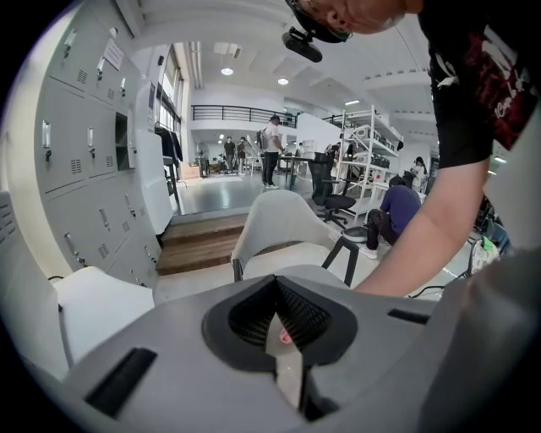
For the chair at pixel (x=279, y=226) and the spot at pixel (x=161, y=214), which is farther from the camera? The spot at pixel (x=161, y=214).
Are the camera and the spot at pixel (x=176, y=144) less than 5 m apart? Yes.
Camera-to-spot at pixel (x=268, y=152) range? 2.55 m.
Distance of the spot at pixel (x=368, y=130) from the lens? 1.52 m.
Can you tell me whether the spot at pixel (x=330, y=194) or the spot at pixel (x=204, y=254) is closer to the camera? The spot at pixel (x=204, y=254).
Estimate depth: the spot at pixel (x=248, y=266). 1.14 m.
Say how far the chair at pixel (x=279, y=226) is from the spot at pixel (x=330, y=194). 1.51 m.
